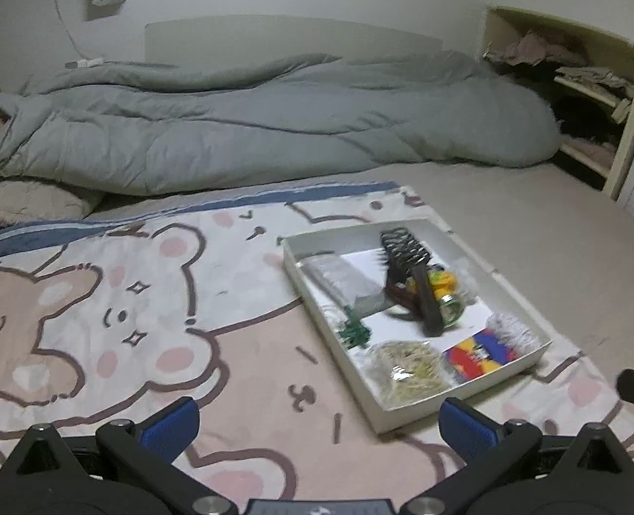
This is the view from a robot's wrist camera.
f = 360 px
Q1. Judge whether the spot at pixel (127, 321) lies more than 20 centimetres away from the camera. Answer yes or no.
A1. Yes.

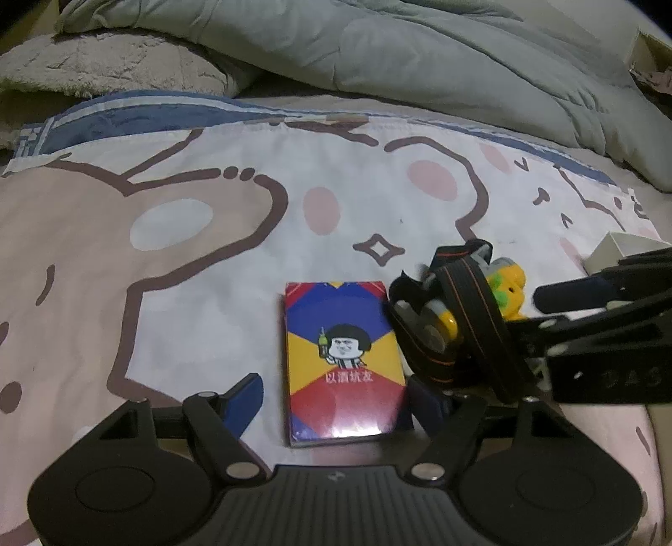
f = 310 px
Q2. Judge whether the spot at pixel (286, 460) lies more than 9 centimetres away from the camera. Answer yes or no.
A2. Yes.

